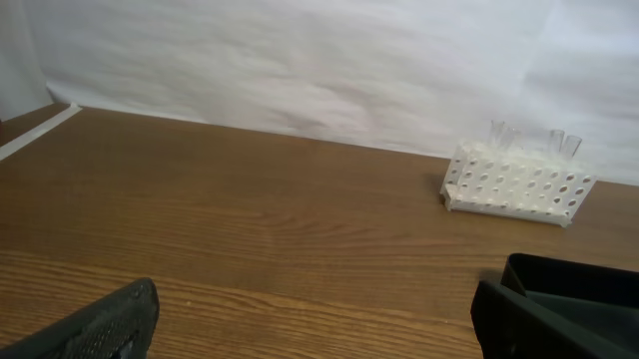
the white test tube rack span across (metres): 0.09
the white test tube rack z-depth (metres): 0.44
